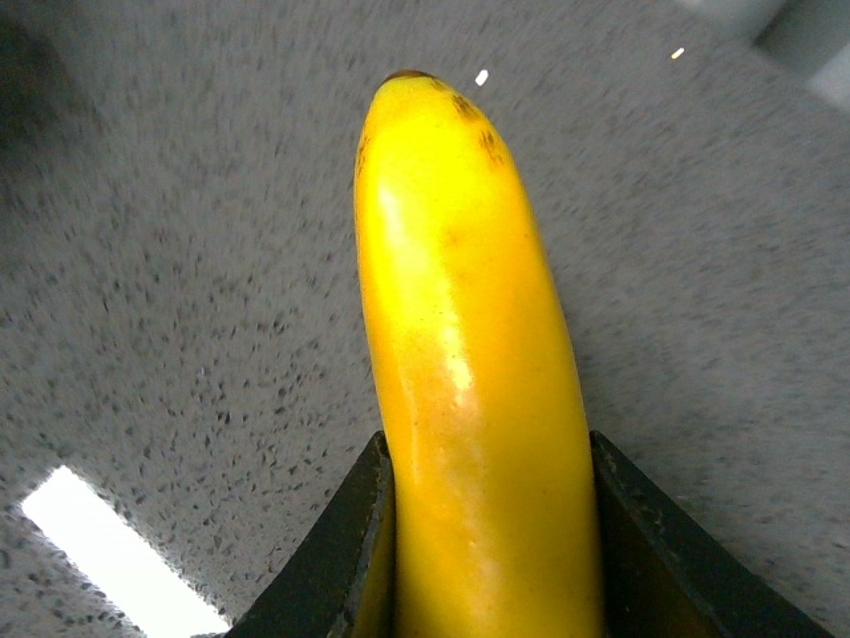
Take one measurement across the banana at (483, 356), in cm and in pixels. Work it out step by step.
Physical span ≈ 3.2 cm
Opposite edges: (371, 368), (571, 347)
Span in the image = √((571 - 371)² + (368 - 347)²) = 201 px
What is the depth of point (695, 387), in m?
0.16
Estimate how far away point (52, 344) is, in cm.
14.7
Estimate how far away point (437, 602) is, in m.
0.07
